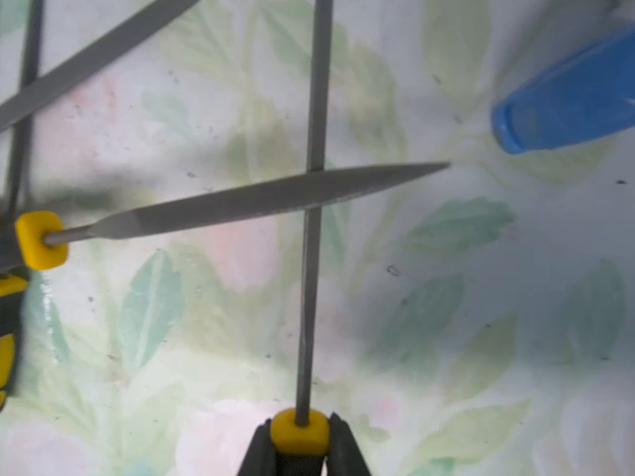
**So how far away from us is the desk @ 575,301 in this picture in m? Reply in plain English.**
Looks like 0.151 m.

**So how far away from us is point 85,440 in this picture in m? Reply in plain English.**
Looks like 0.142 m.

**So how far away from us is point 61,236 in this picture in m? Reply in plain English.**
Looks like 0.109 m.

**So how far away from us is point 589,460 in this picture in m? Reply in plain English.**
Looks like 0.164 m.

